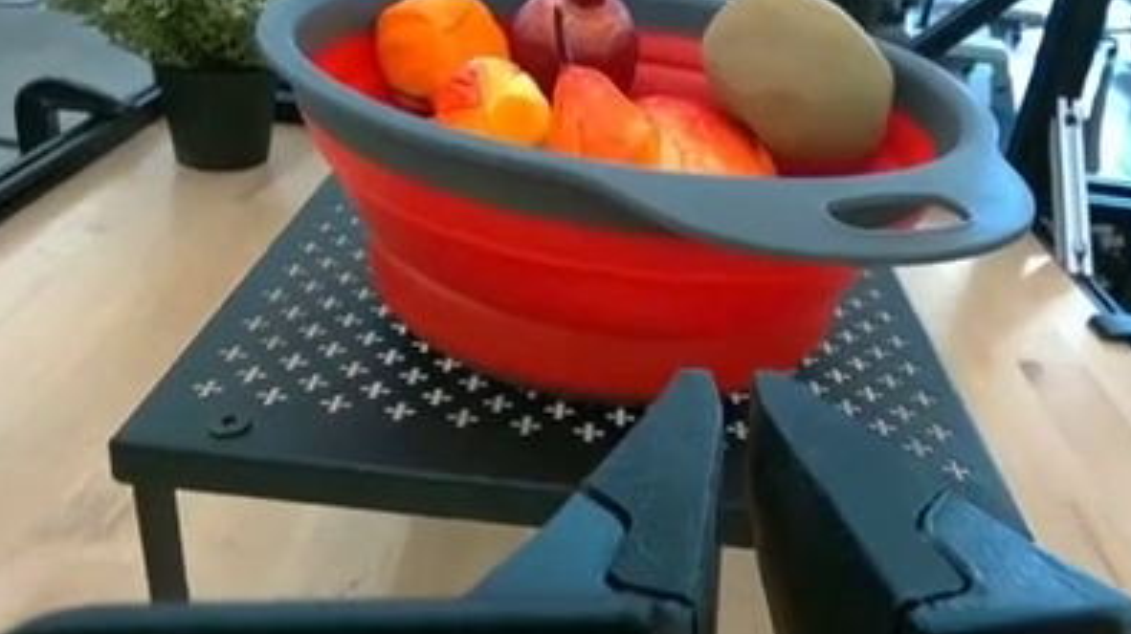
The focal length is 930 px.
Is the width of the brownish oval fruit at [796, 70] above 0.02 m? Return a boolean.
true

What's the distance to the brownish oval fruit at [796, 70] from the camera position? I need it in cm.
28.5

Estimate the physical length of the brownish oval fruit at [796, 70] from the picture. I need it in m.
0.068

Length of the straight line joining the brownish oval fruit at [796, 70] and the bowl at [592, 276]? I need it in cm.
11.7

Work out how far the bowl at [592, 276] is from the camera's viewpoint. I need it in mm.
204

